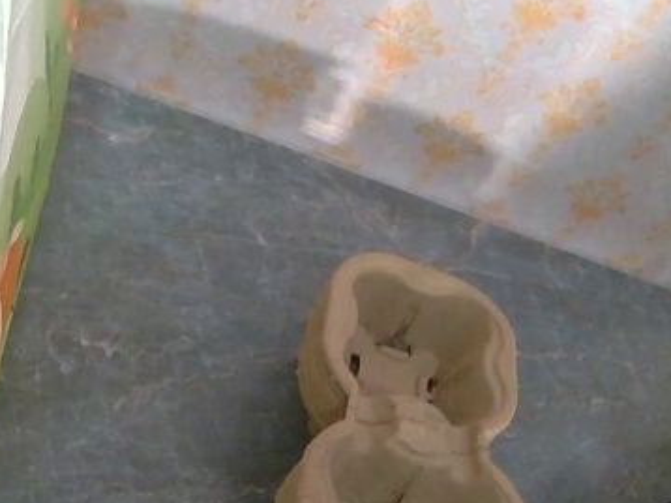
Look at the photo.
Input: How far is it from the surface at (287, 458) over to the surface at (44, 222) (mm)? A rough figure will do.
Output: 194 mm
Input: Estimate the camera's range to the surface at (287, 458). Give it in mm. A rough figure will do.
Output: 386 mm
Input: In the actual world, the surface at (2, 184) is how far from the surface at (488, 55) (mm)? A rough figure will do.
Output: 424 mm
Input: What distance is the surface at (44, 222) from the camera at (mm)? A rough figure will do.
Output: 421 mm
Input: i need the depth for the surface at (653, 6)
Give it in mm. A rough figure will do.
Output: 517 mm
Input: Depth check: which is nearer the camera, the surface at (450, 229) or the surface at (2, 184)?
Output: The surface at (2, 184)
